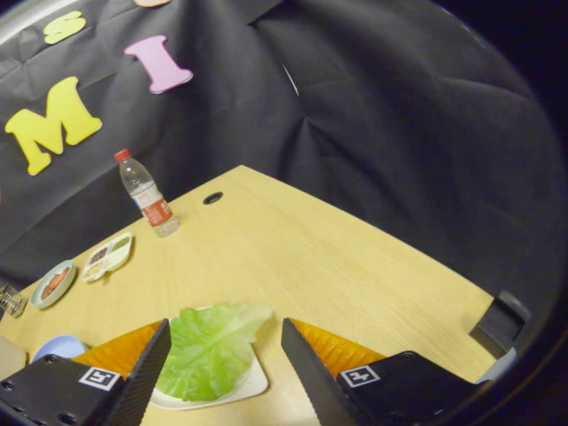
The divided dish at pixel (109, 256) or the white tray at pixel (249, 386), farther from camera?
I think the divided dish.
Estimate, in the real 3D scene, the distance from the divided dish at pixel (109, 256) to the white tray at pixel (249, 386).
Best guess: 49.0 cm.
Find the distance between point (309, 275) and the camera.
26.8 cm or so.
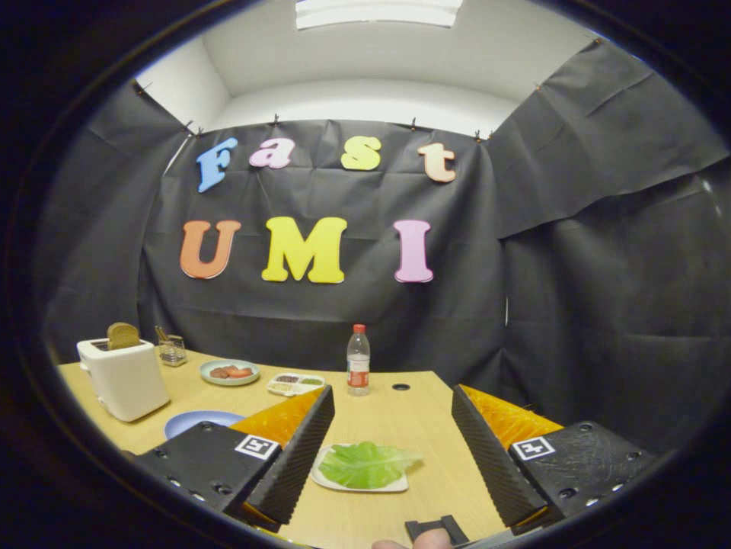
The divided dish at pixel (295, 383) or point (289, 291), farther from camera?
I think point (289, 291).
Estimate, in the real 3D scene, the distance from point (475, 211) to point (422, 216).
Best guess: 26.9 cm.
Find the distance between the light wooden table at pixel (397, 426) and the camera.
42.7 cm or so.
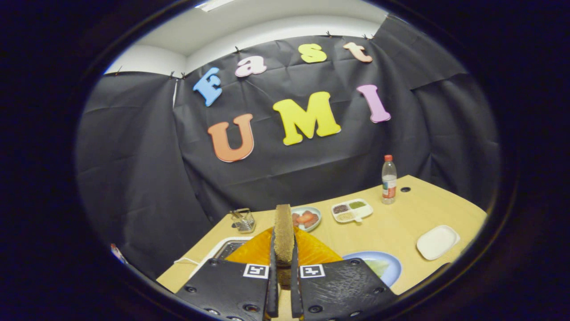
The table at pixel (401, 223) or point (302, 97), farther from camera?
I think point (302, 97).
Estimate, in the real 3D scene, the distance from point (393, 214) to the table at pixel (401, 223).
Best guess: 7.5 cm.
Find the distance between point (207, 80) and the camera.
82.6 cm or so.
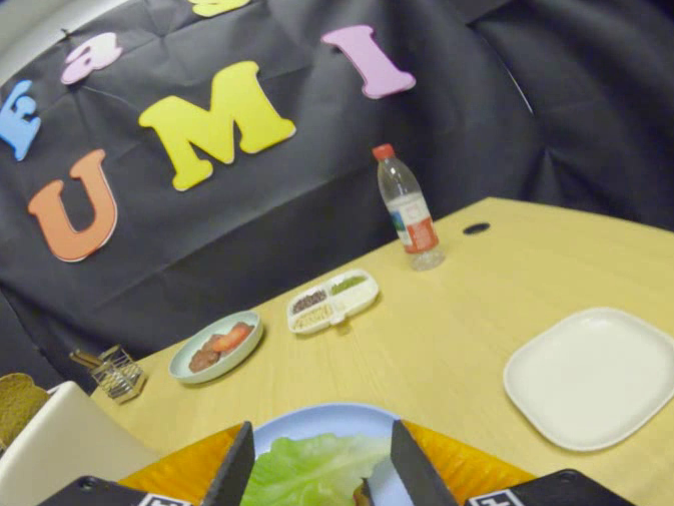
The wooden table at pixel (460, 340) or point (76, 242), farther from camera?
I think point (76, 242).
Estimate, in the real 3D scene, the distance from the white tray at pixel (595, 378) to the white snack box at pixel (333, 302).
Best guess: 42.5 cm.
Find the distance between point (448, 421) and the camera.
22.1 cm or so.
